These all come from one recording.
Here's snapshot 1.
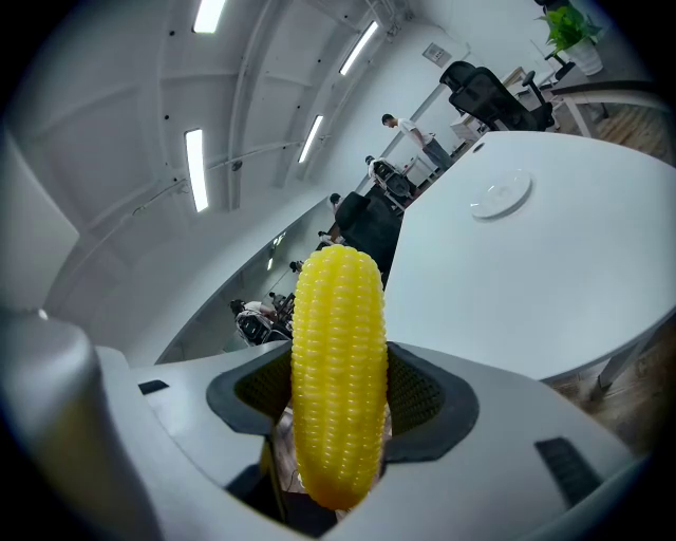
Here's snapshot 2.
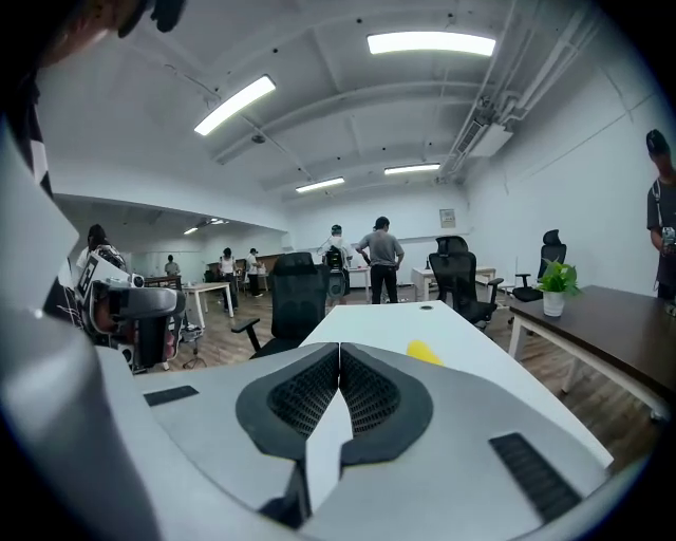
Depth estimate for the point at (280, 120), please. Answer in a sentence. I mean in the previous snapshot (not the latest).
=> The estimated depth of the point at (280, 120) from the camera is 2.60 m.
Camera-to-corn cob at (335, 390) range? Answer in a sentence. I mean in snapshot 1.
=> In camera coordinates, the corn cob at (335, 390) has a depth of 0.07 m.
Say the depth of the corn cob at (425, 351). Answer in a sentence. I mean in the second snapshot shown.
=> The corn cob at (425, 351) lies at roughly 0.31 m from the camera.
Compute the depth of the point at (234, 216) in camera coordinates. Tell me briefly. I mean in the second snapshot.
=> The point at (234, 216) sits 3.40 m from the camera.
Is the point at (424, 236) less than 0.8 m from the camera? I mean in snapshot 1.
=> Yep
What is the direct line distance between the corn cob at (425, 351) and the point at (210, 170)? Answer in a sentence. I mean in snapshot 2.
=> The distance separating the corn cob at (425, 351) and the point at (210, 170) is roughly 4.38 m.
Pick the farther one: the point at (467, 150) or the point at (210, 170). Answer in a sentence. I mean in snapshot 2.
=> Of the point at (467, 150) and the point at (210, 170), the more distant from the viewpoint is the point at (210, 170).
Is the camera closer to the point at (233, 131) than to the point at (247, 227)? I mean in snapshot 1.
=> Yep
